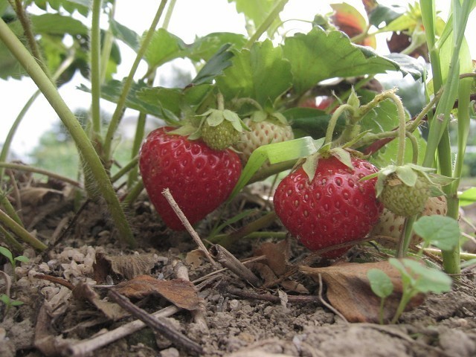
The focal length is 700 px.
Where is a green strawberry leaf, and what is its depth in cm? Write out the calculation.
Location: (329, 58)
Opposite edges: (284, 55), (397, 65)
Size in the image = √((397 − 284)² + (65 − 55)²) = 113 px
Physical size ≈ 4.3 cm
Depth = focal length × physical size / size in the image = 700 × 4.3 / 113 = 26.6 cm
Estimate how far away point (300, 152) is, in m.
0.228
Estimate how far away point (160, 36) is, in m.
0.291
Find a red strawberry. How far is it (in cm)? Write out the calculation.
Location: (329, 204)
Opposite edges: (277, 215), (375, 194)
Size in the image = √((375 − 277)² + (215 − 194)²) = 100 px
Physical size ≈ 3.2 cm
Depth = focal length × physical size / size in the image = 700 × 3.2 / 100 = 22.4 cm
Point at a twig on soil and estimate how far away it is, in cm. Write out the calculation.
Location: (271, 297)
Opposite edges: (224, 292), (320, 301)
Size in the image = √((320 − 224)² + (301 − 292)²) = 96 px
Physical size ≈ 3.0 cm
Depth = focal length × physical size / size in the image = 700 × 3.0 / 96 = 21.9 cm
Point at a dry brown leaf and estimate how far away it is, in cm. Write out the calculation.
Location: (359, 289)
Opposite edges: (300, 268), (419, 304)
Size in the image = √((419 − 300)² + (304 − 268)²) = 124 px
Physical size ≈ 3.6 cm
Depth = focal length × physical size / size in the image = 700 × 3.6 / 124 = 20.3 cm
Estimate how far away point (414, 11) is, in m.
0.320
